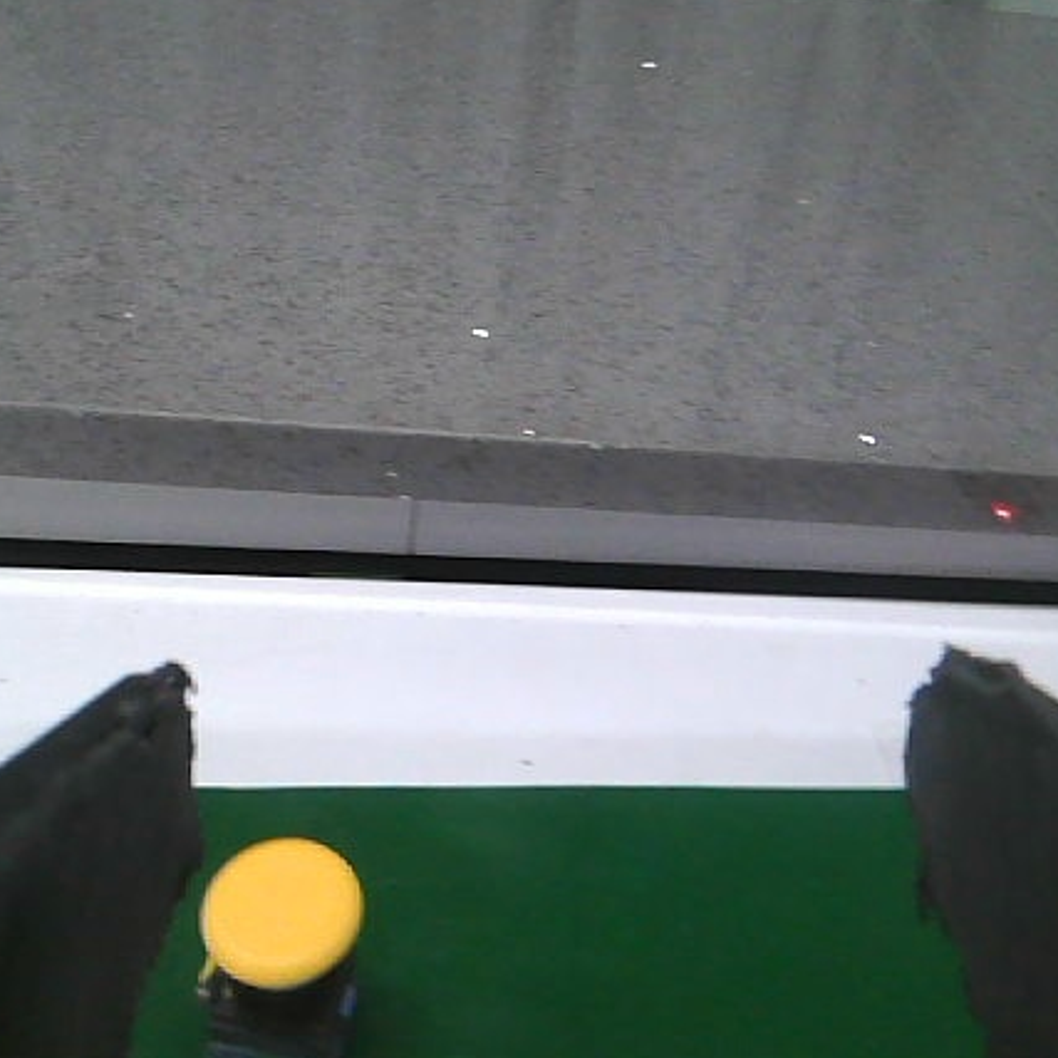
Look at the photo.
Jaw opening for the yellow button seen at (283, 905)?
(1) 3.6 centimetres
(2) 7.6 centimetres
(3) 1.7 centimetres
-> (1)
